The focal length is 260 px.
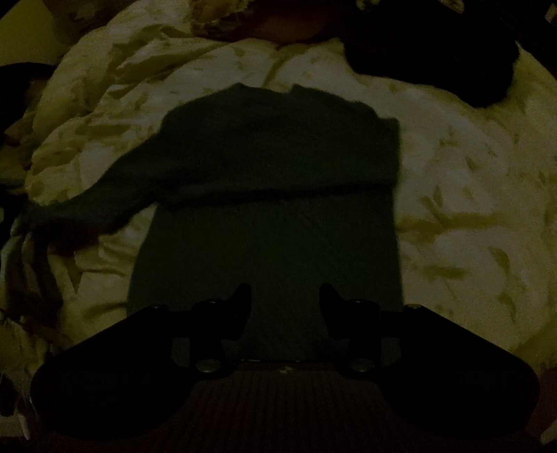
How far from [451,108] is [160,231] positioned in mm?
483

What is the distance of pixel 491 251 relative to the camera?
24.3 cm

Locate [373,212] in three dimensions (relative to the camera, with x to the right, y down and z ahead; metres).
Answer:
(0.108, -0.025, 0.295)

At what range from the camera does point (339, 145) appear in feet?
1.092

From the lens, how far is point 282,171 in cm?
33.1

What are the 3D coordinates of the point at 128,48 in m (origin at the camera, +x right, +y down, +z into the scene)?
(-0.362, -0.434, 0.416)

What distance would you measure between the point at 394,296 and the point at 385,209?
10.3cm

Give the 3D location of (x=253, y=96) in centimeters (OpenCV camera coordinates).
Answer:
(-4.7, -22.0, 37.7)

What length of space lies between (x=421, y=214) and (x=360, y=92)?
22.7 cm

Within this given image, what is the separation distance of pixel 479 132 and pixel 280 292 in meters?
0.376

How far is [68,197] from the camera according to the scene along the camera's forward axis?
399 mm

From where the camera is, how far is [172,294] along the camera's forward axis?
0.302 metres

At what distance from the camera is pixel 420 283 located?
25.6 centimetres

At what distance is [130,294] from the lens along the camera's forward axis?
1.047ft

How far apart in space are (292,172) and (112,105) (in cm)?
48.1

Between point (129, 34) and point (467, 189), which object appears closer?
point (467, 189)

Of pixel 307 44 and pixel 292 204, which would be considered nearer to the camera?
pixel 292 204

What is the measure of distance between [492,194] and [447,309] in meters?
0.171

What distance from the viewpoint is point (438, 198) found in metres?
0.280

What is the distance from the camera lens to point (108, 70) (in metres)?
0.435
